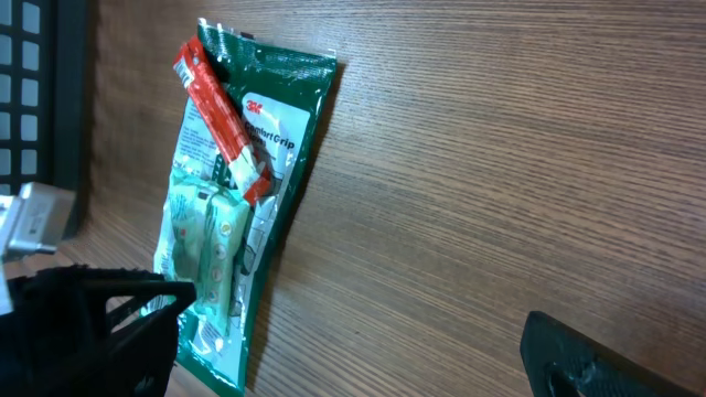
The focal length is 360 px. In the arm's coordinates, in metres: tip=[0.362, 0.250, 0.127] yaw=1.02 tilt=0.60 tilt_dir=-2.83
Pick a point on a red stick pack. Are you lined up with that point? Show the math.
Red stick pack: pixel (250, 172)
Where the gripper would land, going straight down: (454, 245)
Offset right in the image ≈ -0.137 m
Offset up in the image ≈ 0.044 m
Image right, in the arm's axes = (cos(yaw), sin(yaw)) = (cos(1.02), sin(1.02)) = (0.523, 0.852)
Image up, in the arm's axes = (-sin(yaw), cos(yaw)) = (-0.852, 0.523)
Move = offset right × image right + offset up × image up = -0.137 × (0.523, 0.852) + 0.044 × (-0.852, 0.523) = (-0.109, -0.094) m
Target = tip + move = (0.362, 0.250) + (-0.109, -0.094) = (0.253, 0.156) m
Length of the move = √((-0.109)² + (-0.094)²) = 0.144 m
Lined up (within 0.02 m)? 0.144 ≥ 0.02, so no
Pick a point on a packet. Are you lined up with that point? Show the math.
Packet: pixel (276, 78)
Where the gripper would land, going straight down: (454, 245)
Offset right in the image ≈ -0.129 m
Offset up in the image ≈ 0.112 m
Image right, in the arm's axes = (cos(yaw), sin(yaw)) = (cos(1.02), sin(1.02)) = (0.523, 0.852)
Image up, in the arm's axes = (-sin(yaw), cos(yaw)) = (-0.852, 0.523)
Move = offset right × image right + offset up × image up = -0.129 × (0.523, 0.852) + 0.112 × (-0.852, 0.523) = (-0.163, -0.051) m
Target = tip + move = (0.362, 0.250) + (-0.163, -0.051) = (0.199, 0.199) m
Length of the move = √((-0.163)² + (-0.051)²) = 0.171 m
Lined up (within 0.02 m)? 0.171 ≥ 0.02, so no
